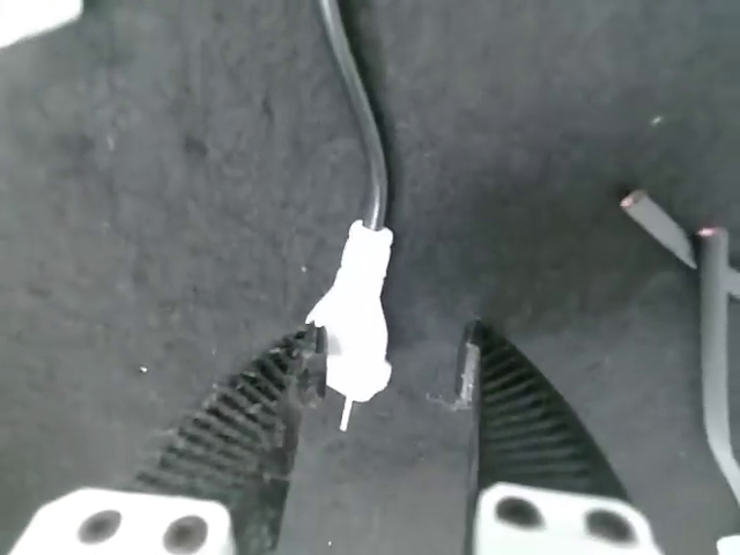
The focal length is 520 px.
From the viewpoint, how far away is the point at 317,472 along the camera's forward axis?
0.177m

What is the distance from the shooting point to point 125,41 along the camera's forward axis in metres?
0.095

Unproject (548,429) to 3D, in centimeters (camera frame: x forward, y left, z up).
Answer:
(9.3, -3.3, -2.8)

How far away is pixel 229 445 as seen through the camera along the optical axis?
9.2 centimetres

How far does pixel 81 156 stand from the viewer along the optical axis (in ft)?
0.362

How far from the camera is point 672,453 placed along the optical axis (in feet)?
0.512

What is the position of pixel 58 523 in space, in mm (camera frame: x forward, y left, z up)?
(74, 43, -36)

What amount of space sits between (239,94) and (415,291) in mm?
59

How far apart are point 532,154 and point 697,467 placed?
0.398ft

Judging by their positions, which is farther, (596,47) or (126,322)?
(126,322)

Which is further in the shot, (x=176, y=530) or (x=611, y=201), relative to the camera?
(x=611, y=201)

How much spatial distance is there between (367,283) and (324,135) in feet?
0.115

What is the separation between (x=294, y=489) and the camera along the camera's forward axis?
184mm

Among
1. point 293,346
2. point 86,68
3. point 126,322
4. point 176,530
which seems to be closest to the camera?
point 176,530

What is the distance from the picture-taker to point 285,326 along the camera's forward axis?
13.7cm

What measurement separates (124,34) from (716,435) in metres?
0.169

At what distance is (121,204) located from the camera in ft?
0.384

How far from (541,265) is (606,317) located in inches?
0.91

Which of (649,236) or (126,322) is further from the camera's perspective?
(126,322)

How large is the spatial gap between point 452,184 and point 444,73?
0.022 metres

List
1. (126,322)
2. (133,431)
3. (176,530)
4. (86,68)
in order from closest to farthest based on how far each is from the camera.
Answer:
(176,530) → (86,68) → (126,322) → (133,431)

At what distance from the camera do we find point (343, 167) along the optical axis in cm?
10.7

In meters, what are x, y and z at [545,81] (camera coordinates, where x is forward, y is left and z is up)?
(0.094, -0.032, 0.034)
